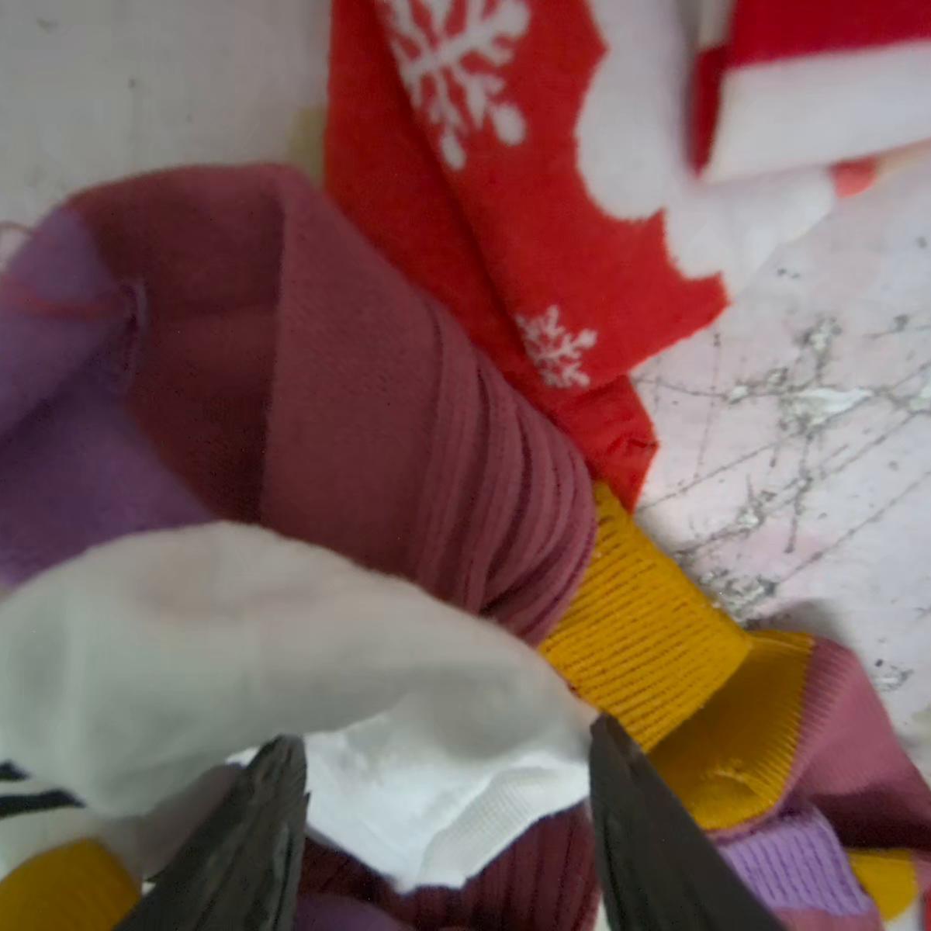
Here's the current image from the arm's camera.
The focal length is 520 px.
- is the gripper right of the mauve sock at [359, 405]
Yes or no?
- Yes
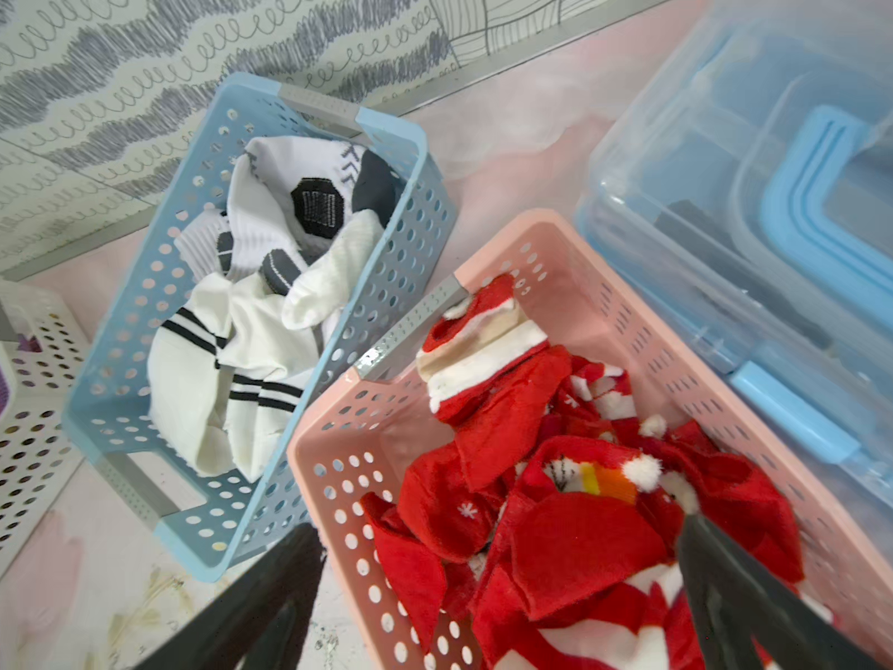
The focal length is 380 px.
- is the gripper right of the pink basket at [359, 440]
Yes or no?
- Yes
